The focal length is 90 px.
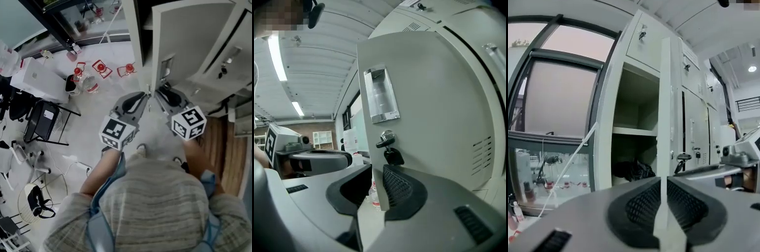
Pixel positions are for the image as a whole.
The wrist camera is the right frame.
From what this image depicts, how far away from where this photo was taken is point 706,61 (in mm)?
1833

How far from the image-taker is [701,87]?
0.498 m

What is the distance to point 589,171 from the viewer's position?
78.1 centimetres

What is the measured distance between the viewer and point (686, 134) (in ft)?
1.174

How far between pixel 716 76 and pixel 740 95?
234.1 cm

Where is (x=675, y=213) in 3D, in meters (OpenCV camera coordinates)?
(0.040, 0.100, 0.074)

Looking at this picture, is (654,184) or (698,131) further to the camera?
(698,131)

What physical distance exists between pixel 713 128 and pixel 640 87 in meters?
0.550

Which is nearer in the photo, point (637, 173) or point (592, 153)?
point (637, 173)

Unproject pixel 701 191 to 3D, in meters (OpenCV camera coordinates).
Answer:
(0.053, 0.056, 0.054)

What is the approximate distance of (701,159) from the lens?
0.403 m

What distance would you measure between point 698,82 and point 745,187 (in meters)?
0.626

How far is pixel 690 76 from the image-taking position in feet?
1.488

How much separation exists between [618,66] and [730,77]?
634.9cm

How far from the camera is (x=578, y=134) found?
827 mm

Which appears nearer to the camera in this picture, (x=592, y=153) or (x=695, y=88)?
(x=695, y=88)

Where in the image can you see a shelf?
[633,132]

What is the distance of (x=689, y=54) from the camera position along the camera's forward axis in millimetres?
496
